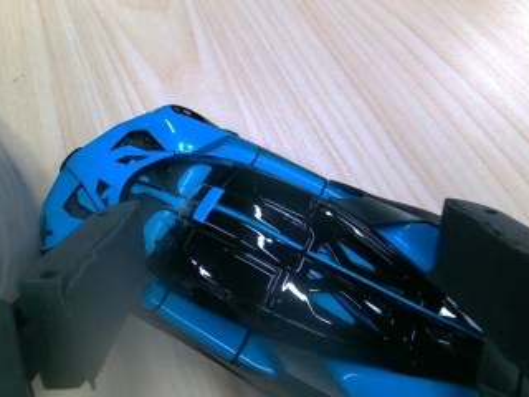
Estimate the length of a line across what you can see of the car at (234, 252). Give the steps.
Real span ≈ 12.8 cm
Edges: (58, 177), (478, 356)
Apparent span = √((478 - 58)² + (356 - 177)²) = 457 px
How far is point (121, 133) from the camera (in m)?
0.125
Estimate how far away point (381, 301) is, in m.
0.086
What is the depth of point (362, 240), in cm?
9.4
